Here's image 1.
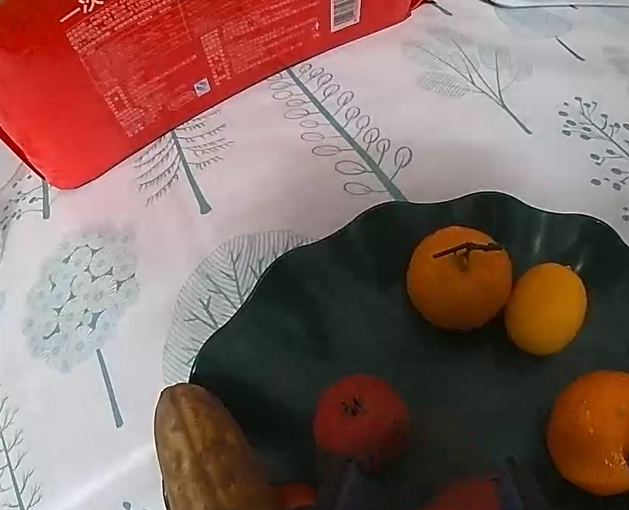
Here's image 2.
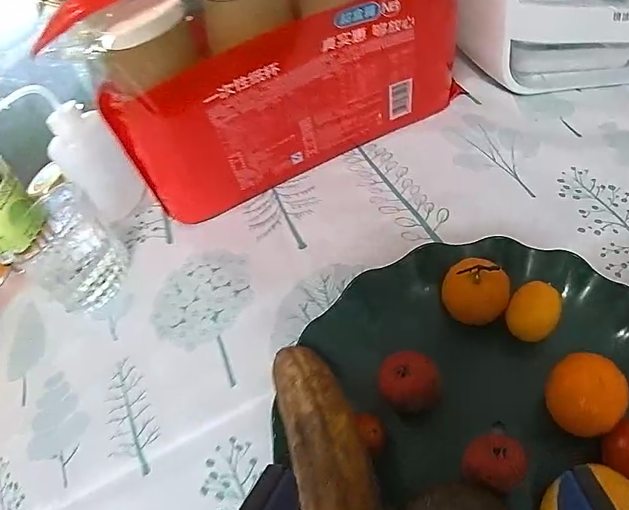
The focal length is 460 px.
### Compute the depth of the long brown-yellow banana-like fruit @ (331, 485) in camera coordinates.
It's 17.3 cm away.

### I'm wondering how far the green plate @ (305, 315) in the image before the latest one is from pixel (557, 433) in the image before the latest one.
That's roughly 10.6 cm.

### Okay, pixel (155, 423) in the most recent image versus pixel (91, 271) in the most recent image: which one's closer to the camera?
Pixel (155, 423) in the most recent image is closest.

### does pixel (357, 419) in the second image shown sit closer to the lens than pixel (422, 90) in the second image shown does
Yes.

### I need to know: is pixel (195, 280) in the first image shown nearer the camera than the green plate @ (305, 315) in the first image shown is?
No.

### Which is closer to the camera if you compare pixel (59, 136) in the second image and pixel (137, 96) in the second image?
Pixel (137, 96) in the second image is closer to the camera.

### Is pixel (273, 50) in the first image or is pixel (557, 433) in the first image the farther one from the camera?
Pixel (273, 50) in the first image is deeper.

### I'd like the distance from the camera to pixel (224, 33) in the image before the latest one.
The depth is 24.0 cm.

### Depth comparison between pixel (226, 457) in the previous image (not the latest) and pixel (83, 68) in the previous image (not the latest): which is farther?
Pixel (83, 68) in the previous image (not the latest) lies farther out.

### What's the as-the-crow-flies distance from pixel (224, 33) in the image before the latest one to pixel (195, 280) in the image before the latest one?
They're about 14.1 cm apart.

